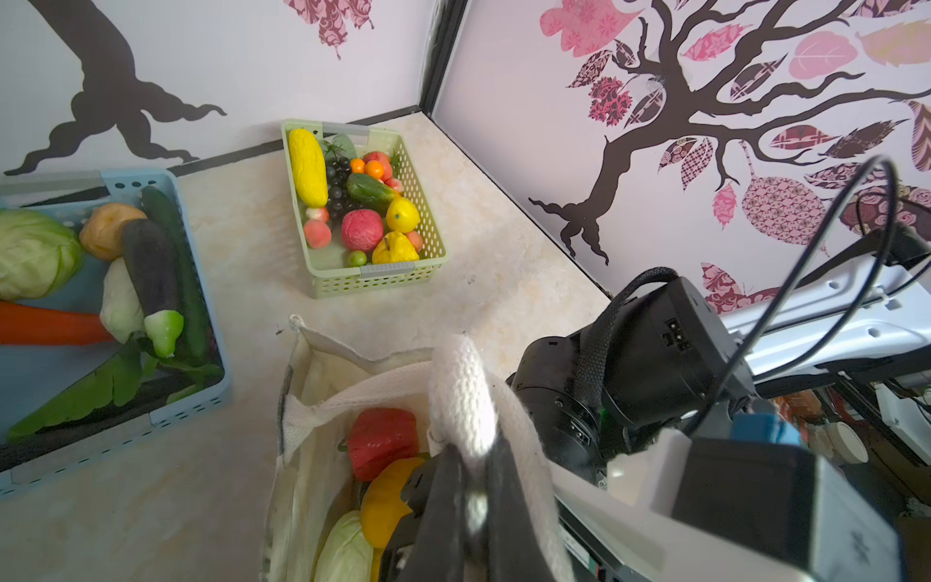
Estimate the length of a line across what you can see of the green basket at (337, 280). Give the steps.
Actual size ~ 21.5 cm
Edge pixels: (294, 212), (422, 188)
Size in the image = sqrt((422 - 294)**2 + (212 - 188)**2) = 130 px
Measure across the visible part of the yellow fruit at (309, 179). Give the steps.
Actual size ~ 12.0 cm
Edge pixels: (302, 128), (314, 207)
Size in the image = sqrt((314 - 302)**2 + (207 - 128)**2) = 80 px
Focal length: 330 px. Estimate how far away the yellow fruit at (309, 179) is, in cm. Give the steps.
Depth = focal length * actual size / size in the image = 330 * 12.0 / 80 = 49.5 cm
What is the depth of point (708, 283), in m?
0.687
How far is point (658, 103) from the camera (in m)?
0.598
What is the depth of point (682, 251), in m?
0.687
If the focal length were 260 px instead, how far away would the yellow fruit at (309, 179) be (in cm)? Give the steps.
Depth = focal length * actual size / size in the image = 260 * 12.0 / 80 = 39.0 cm
